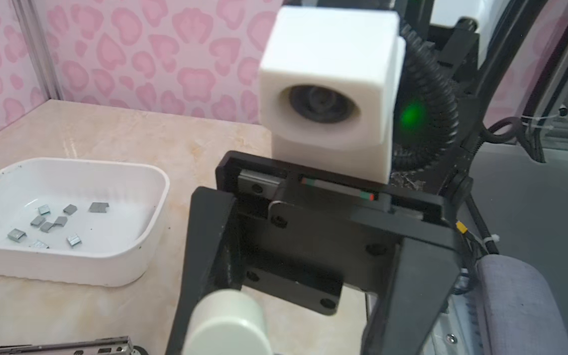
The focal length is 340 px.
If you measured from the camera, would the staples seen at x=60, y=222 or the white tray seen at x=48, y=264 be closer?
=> The white tray
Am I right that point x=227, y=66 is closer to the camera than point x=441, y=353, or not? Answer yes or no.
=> No
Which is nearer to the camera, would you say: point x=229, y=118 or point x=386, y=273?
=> Point x=386, y=273
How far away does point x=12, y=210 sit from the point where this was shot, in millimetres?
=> Approximately 415 mm
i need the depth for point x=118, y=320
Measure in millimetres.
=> Approximately 336 mm
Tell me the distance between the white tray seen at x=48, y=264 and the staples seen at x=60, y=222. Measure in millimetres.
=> Approximately 115 mm
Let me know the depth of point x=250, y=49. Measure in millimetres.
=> Approximately 692 mm
